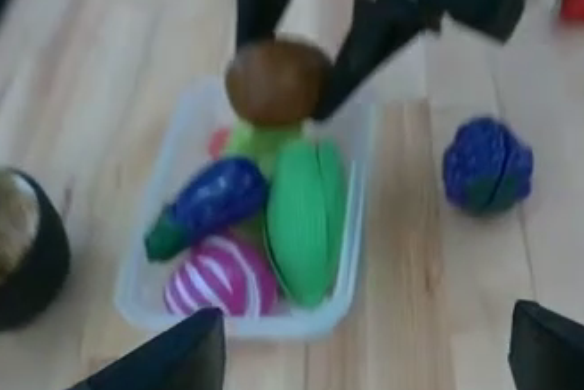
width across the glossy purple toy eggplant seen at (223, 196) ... 1 inch
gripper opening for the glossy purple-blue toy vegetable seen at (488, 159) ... 2 inches
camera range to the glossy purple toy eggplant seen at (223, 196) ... 12 inches
